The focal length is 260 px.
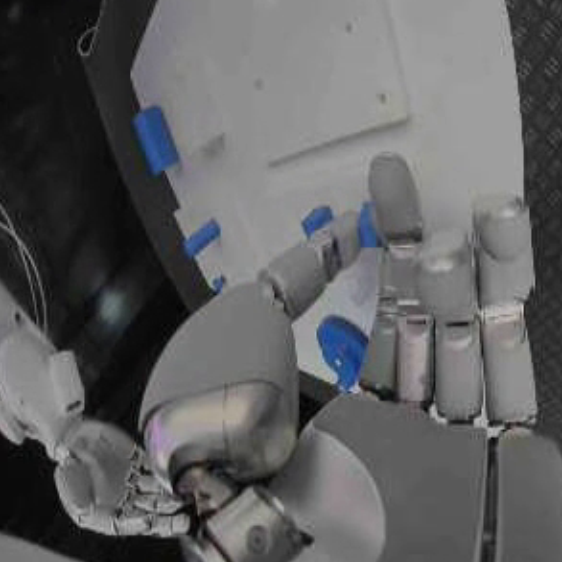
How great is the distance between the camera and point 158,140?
255 mm

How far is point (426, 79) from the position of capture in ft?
0.28

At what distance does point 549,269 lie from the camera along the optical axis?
83mm

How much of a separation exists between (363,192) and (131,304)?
870mm

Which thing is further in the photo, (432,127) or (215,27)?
(215,27)

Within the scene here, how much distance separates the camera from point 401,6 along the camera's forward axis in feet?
0.25

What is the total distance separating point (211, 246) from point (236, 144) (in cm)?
12.7

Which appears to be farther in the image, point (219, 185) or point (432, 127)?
point (219, 185)

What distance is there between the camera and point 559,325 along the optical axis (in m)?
0.09

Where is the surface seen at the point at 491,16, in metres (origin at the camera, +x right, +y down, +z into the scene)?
(0.075, -0.082, 0.054)

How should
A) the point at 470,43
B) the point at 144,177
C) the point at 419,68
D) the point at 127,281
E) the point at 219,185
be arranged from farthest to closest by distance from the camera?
the point at 127,281
the point at 144,177
the point at 219,185
the point at 419,68
the point at 470,43

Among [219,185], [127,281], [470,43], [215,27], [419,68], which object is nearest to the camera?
[470,43]

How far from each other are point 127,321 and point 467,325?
0.96m

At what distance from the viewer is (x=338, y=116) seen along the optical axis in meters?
0.12

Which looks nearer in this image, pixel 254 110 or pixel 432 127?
pixel 432 127

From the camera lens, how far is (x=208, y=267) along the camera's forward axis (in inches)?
13.45

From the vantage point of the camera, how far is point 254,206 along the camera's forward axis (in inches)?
8.51

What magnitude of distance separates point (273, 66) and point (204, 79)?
0.08 meters

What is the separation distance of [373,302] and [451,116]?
11.5 cm

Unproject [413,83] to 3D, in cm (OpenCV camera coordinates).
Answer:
(5.6, -7.1, 9.0)

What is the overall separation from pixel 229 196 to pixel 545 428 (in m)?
0.33

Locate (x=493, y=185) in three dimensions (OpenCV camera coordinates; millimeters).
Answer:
(94, -34, 86)

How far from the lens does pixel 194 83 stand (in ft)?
0.59
